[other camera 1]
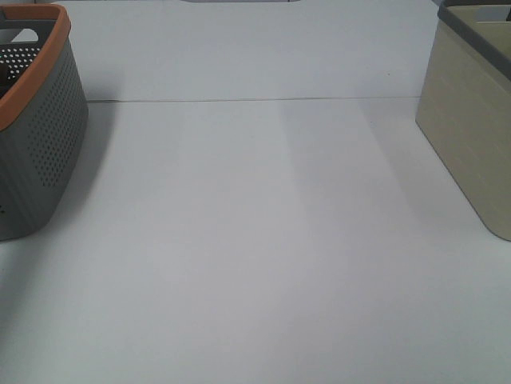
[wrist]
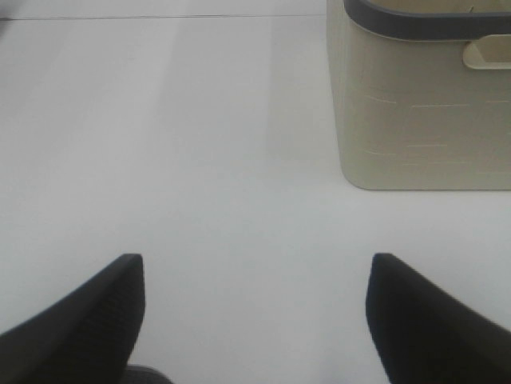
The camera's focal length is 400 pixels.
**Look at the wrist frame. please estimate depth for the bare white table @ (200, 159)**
Roughly 49.6 cm

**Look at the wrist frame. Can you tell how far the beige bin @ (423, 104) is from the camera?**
Roughly 33.9 cm

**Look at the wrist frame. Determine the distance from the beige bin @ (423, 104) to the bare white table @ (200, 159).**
Roughly 26.5 cm

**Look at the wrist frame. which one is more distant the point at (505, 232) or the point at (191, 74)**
The point at (191, 74)

